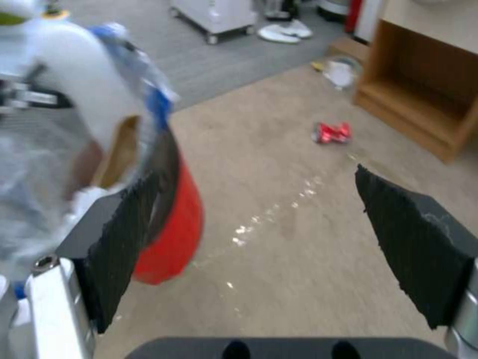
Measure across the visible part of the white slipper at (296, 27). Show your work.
True size: about 16.2 cm
Endpoints: (287, 26), (311, 31)
Size in pixels = sqrt((311 - 287)^2 + (31 - 26)^2) = 25 px
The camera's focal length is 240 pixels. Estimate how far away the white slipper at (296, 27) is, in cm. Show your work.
Depth = focal length * true size / size in pixels = 240 * 16.2 / 25 = 155.5 cm
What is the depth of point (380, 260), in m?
0.623
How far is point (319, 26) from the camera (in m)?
1.773
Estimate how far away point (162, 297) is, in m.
0.544
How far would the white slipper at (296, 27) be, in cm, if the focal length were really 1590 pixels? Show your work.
Depth = focal length * true size / size in pixels = 1590 * 16.2 / 25 = 1030.3 cm
